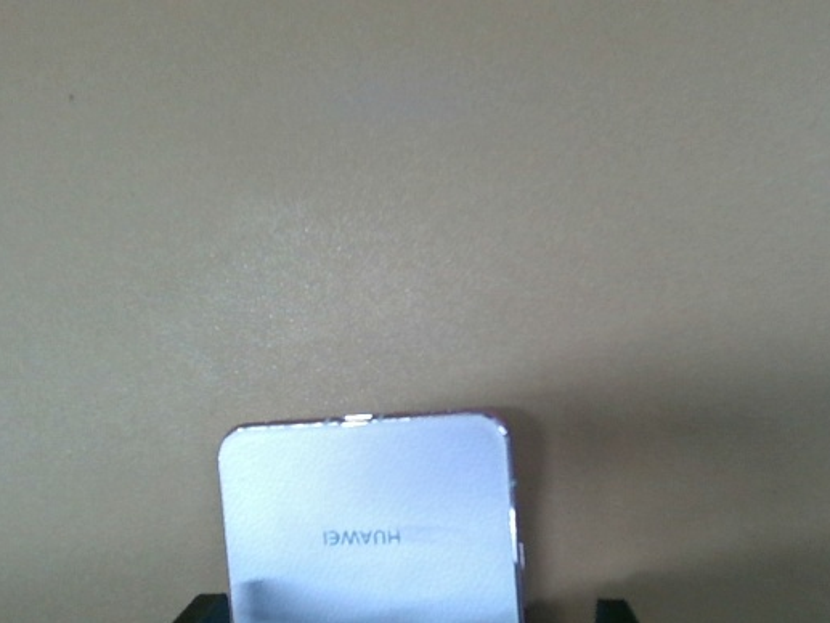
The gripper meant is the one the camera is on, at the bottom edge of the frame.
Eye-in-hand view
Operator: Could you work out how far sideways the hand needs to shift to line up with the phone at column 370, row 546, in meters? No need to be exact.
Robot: left: 0.01 m
